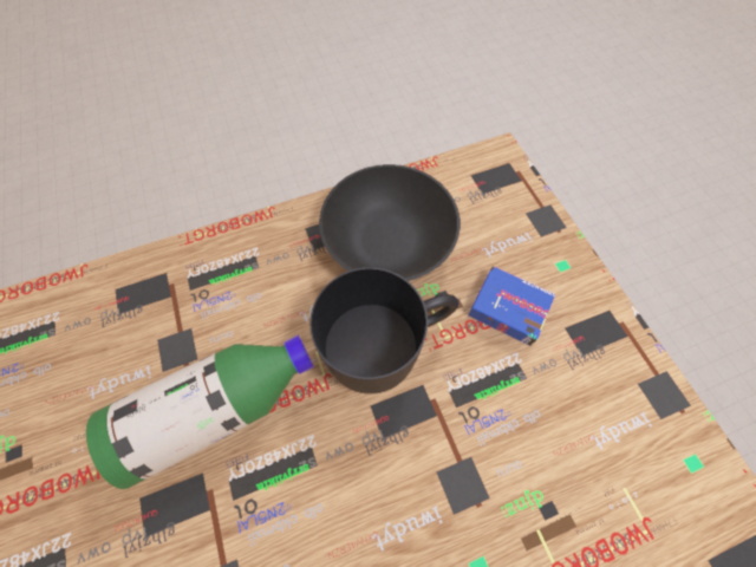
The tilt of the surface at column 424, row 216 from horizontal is 38°.
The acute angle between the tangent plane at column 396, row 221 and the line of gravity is 90°.
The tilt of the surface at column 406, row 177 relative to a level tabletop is 63°.
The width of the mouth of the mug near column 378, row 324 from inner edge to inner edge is 87 millimeters.
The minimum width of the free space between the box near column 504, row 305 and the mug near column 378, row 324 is 22 millimeters.
